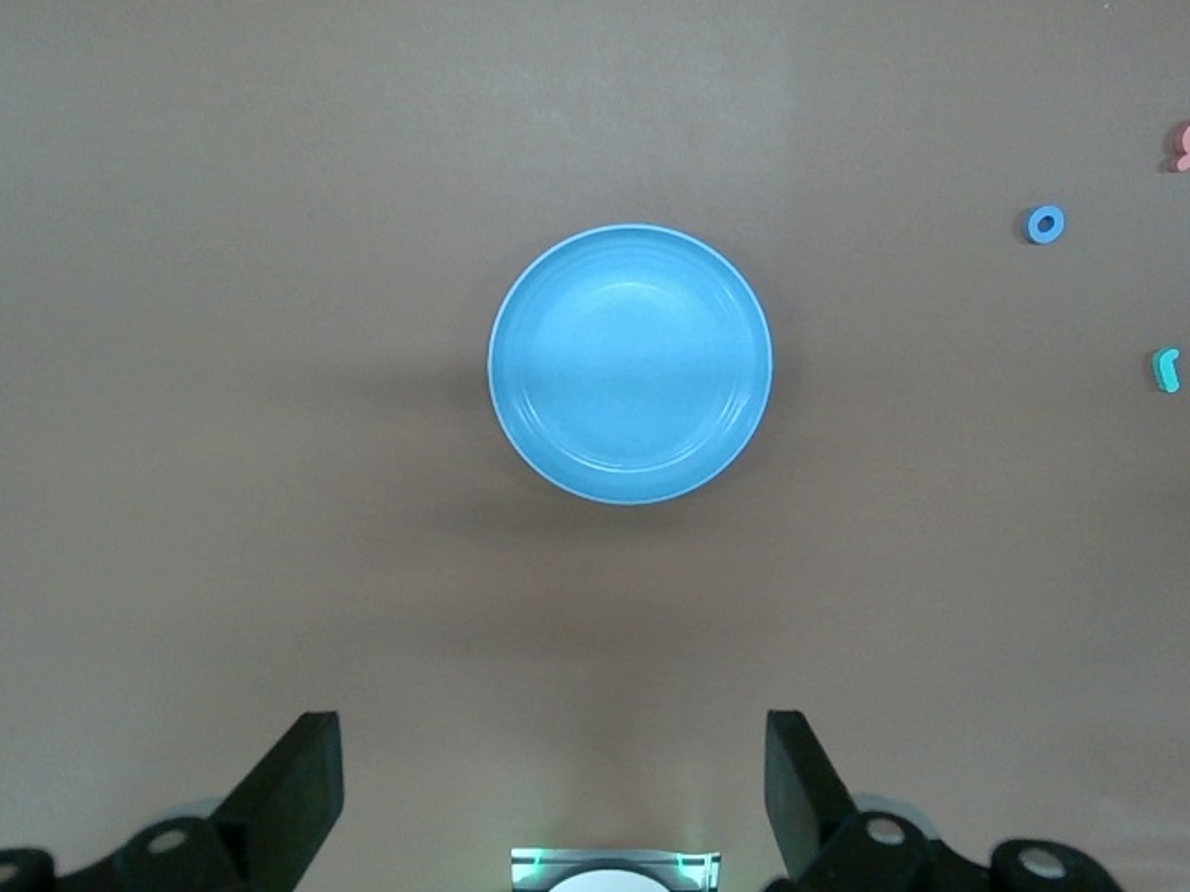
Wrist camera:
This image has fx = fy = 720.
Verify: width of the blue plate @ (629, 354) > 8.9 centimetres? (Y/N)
Y
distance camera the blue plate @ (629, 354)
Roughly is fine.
51 centimetres
